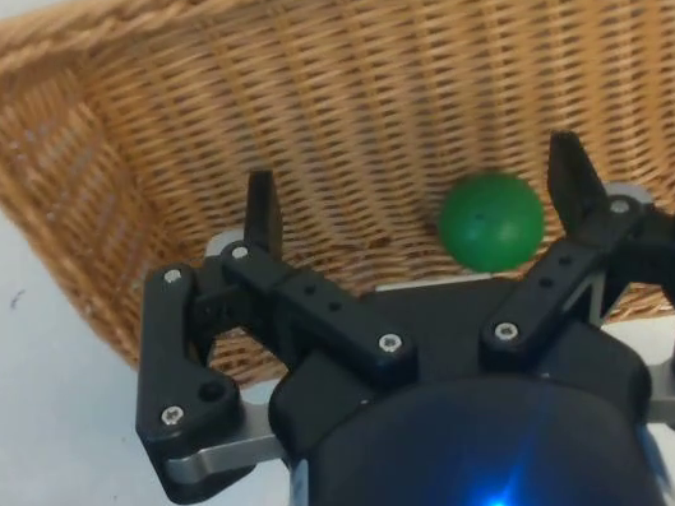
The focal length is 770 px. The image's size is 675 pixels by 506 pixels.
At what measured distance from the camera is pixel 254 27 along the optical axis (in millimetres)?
301

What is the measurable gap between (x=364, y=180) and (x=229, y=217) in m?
0.07

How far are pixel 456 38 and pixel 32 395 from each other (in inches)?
12.70

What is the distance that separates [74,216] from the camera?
1.035 ft

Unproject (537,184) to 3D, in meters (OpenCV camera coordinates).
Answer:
(0.088, -0.030, 0.345)

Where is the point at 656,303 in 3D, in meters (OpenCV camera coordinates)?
(0.132, 0.021, 0.328)

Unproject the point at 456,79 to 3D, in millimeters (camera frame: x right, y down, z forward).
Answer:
(48, -70, 317)

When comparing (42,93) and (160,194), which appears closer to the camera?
(42,93)

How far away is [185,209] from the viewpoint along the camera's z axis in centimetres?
35.4

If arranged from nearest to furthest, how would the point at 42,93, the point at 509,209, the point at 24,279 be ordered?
1. the point at 42,93
2. the point at 509,209
3. the point at 24,279

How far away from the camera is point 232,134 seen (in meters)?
0.33

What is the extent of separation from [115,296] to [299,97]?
11.7 centimetres

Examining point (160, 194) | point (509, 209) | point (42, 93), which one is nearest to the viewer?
point (42, 93)

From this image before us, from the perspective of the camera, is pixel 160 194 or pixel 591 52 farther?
pixel 160 194

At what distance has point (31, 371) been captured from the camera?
0.45m

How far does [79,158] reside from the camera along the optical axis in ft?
1.04

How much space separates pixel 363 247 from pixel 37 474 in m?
0.29

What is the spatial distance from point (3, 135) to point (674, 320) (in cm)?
33.3

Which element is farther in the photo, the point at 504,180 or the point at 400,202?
the point at 400,202

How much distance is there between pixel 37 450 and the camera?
49.5cm

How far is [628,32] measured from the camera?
1.007ft

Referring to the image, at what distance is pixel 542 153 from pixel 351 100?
86 millimetres

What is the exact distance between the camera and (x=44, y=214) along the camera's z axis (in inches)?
11.87
